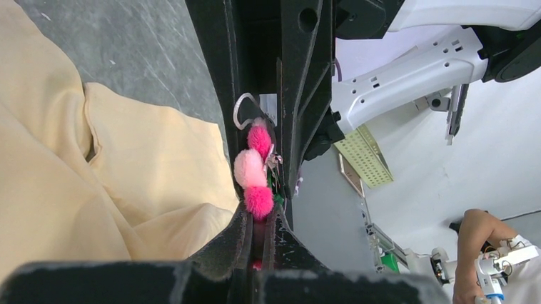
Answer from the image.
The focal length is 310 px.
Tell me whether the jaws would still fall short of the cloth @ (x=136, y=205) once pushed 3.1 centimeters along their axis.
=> yes
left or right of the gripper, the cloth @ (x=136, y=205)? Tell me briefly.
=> The side of the gripper that the cloth @ (x=136, y=205) is on is the left.
